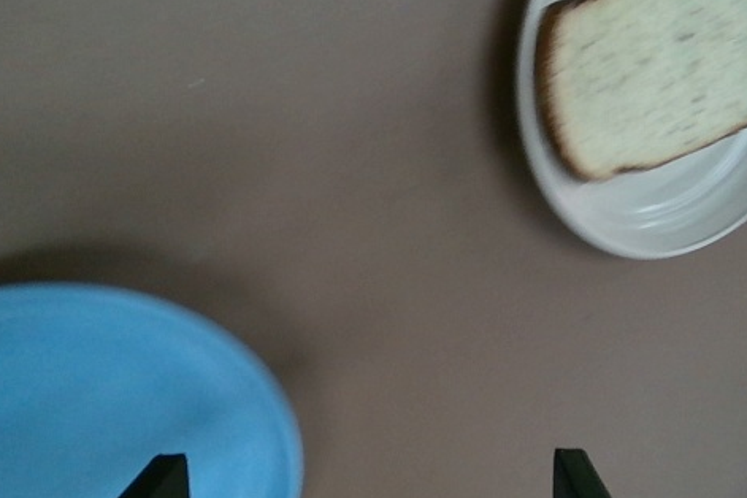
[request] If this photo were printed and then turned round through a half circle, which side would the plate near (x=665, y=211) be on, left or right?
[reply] Left.
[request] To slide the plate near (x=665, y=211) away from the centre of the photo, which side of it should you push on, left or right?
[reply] Left.
